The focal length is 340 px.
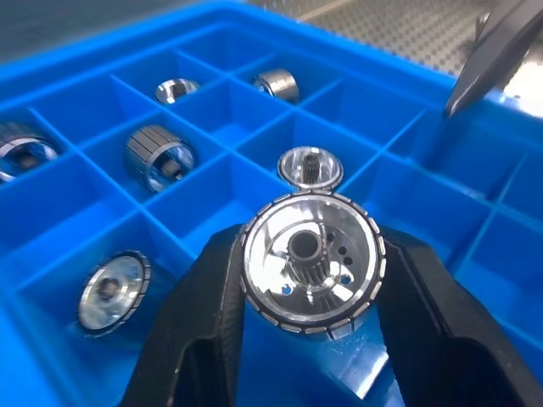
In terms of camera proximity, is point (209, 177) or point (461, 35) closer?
point (209, 177)

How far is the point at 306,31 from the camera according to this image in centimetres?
21.9

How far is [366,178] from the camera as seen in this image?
0.17 m

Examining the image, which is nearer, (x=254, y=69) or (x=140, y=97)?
(x=140, y=97)

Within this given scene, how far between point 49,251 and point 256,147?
0.12 m

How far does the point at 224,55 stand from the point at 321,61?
99mm

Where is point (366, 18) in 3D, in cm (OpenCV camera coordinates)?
(12.6, -24.5, 41.6)

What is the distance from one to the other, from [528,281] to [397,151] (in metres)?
0.09

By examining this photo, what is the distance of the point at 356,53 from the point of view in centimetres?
20.0

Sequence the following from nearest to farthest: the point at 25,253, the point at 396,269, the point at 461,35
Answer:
the point at 396,269 < the point at 25,253 < the point at 461,35

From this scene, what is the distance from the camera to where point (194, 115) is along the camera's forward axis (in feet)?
0.69

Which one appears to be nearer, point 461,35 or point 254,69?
point 254,69

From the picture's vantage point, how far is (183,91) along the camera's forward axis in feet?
0.73

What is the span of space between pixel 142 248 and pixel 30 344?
0.205 ft

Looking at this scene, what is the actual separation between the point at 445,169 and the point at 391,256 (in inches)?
5.49

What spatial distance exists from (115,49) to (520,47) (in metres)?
0.22

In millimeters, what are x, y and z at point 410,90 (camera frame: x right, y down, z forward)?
(82, -68, 188)

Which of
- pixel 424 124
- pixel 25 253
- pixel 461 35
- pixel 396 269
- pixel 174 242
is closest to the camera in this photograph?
pixel 396 269

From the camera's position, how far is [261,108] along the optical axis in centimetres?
20.7

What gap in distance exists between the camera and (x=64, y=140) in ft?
0.56

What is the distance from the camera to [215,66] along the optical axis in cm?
27.7

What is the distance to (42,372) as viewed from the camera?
0.08m

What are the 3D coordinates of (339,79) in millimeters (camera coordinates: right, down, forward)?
(47, -85, 216)
